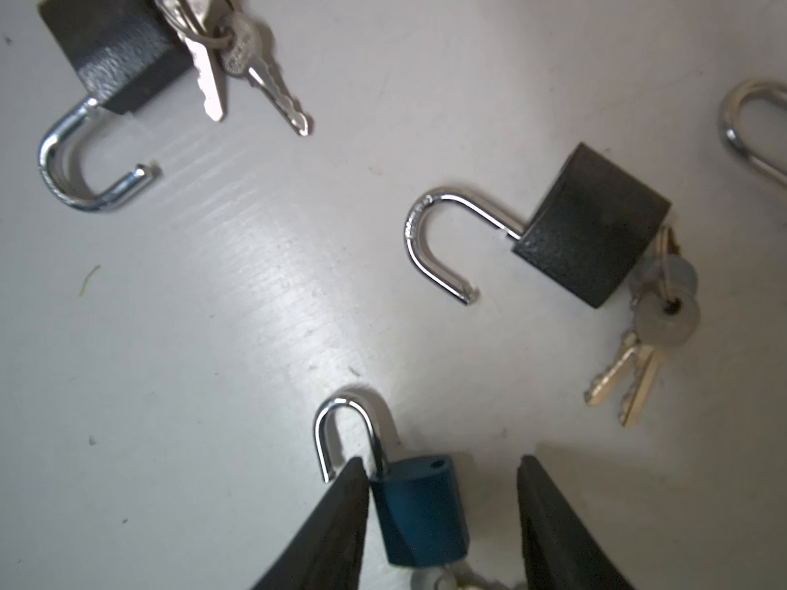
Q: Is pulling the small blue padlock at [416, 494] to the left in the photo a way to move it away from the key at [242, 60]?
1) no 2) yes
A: 1
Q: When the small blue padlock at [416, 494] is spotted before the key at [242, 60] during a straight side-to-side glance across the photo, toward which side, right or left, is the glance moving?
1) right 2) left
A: 2
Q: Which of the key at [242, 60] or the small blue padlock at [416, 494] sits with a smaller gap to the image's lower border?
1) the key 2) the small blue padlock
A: 2
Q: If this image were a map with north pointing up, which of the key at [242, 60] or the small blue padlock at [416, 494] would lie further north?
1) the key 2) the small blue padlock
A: 1
